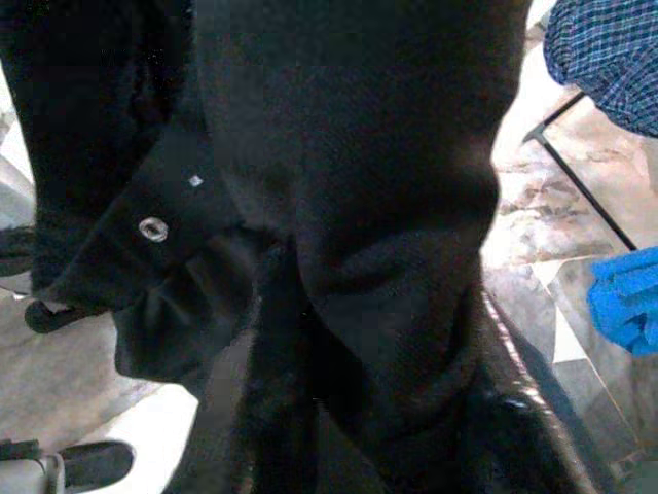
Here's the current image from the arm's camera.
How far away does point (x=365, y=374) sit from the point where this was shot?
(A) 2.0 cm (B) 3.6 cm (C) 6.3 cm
(C)
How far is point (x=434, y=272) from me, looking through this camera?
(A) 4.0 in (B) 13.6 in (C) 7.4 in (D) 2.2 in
(D)
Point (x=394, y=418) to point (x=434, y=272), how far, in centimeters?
2.3 cm.
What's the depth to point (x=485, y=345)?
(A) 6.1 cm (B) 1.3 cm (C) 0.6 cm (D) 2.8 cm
(A)
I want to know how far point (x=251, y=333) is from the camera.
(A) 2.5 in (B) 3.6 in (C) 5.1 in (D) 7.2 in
(A)
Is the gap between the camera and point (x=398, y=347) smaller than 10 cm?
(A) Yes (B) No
(A)
